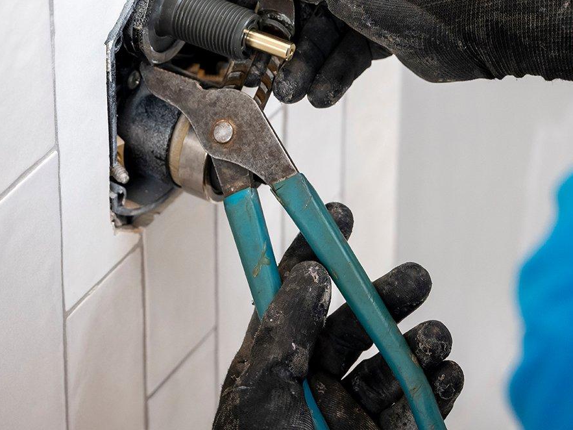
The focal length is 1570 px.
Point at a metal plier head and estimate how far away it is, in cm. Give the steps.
Location: (224, 123)
Opposite edges: (145, 64), (295, 173)
Apparent size = √((295 - 145)² + (173 - 64)²) = 185 px
True size ≈ 9.7 cm
Distance = focal length × true size / apparent size = 1570 × 9.7 / 185 = 82.3 cm
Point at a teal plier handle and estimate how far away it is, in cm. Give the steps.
Location: (341, 275)
Opposite edges: (249, 190), (444, 428)
Apparent size = √((444 - 249)² + (428 - 190)²) = 308 px
True size ≈ 15.9 cm
Distance = focal length × true size / apparent size = 1570 × 15.9 / 308 = 81.0 cm
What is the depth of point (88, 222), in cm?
85.3
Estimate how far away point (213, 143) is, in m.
0.824
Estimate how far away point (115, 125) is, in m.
0.863
